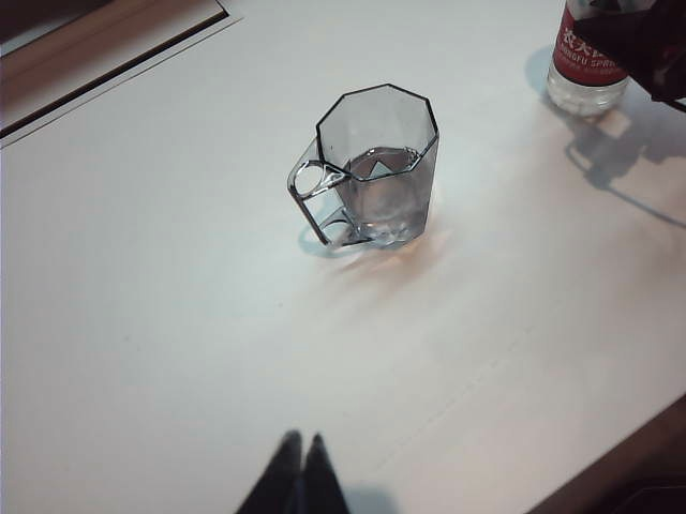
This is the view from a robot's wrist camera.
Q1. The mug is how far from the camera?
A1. about 390 millimeters

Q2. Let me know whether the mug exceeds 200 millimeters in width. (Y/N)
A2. N

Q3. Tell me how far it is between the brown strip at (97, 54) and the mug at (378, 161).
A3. about 396 millimeters

